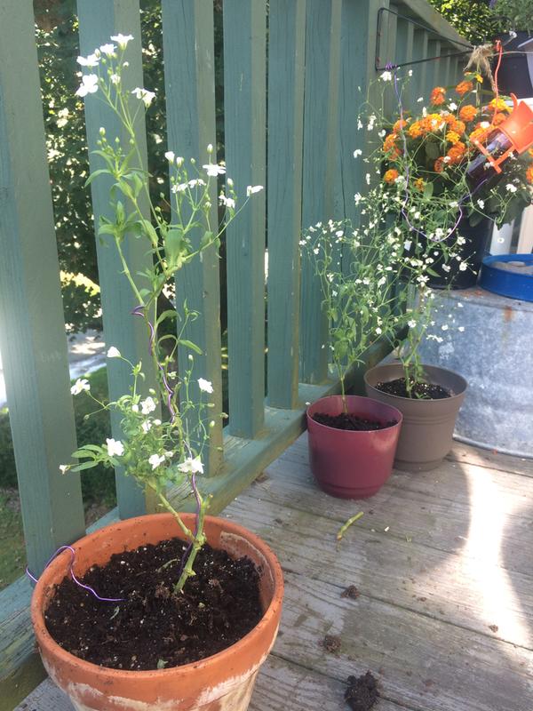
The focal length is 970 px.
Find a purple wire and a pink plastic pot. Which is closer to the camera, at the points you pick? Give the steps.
Purple wire: at (151, 351), depth ≈ 97.9 cm
Pink plastic pot: at (353, 449), depth ≈ 131.1 cm
Depths: 97.9 < 131.1
Answer: purple wire
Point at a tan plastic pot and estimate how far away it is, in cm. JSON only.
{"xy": [421, 416], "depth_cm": 143.6}
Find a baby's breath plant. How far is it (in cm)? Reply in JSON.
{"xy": [171, 252], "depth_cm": 88.5}
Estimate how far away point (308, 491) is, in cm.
137.8
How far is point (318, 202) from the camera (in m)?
1.51
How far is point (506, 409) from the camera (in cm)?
154.6
